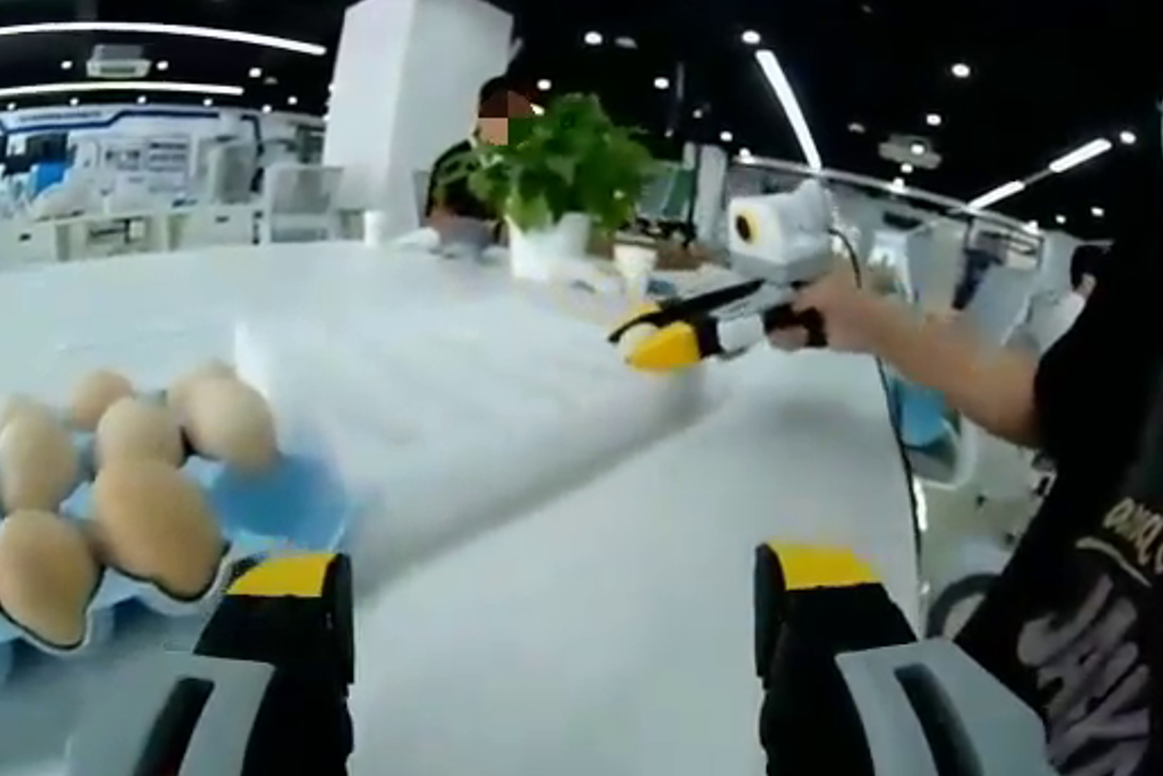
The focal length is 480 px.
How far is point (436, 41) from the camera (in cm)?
309.5
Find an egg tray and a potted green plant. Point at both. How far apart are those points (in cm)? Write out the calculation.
Egg tray: at (291, 509), depth ≈ 14.9 cm
Potted green plant: at (567, 171), depth ≈ 72.6 cm
Gap across the image ≈ 33.9 cm
Depth gap = 72.6 - 14.9 = 57.7 cm
Distance = √(gap across the image² + depth gap²) = √(33.9² + 57.7²) = 66.9 cm
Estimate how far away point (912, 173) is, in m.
5.02
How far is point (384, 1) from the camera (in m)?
3.06
